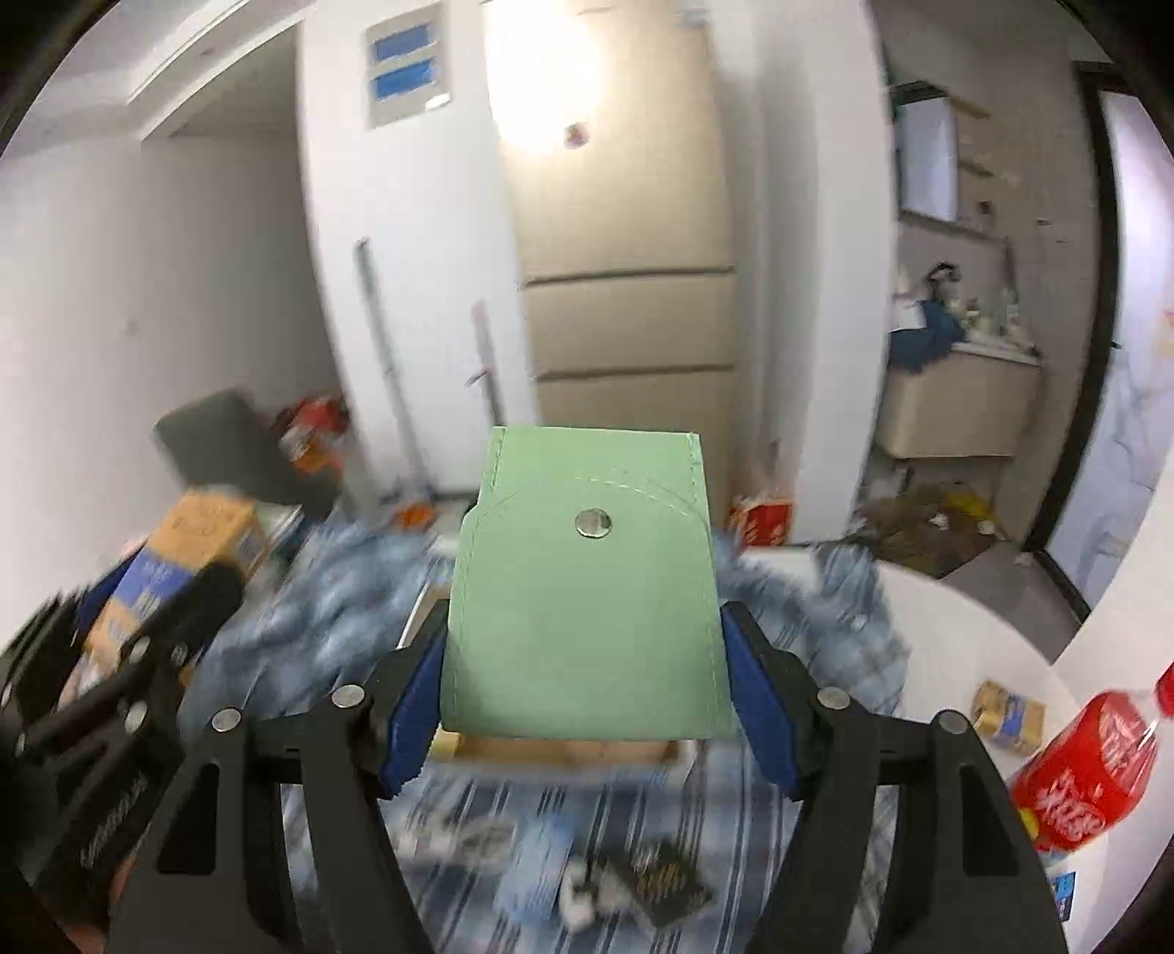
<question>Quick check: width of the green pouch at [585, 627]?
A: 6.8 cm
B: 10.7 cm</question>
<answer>A</answer>
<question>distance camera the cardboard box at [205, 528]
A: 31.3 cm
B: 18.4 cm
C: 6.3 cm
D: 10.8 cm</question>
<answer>D</answer>
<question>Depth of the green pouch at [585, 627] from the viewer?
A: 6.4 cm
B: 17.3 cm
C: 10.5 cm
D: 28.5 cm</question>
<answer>C</answer>
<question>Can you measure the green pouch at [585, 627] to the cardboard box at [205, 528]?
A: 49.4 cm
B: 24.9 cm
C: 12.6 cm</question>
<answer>C</answer>
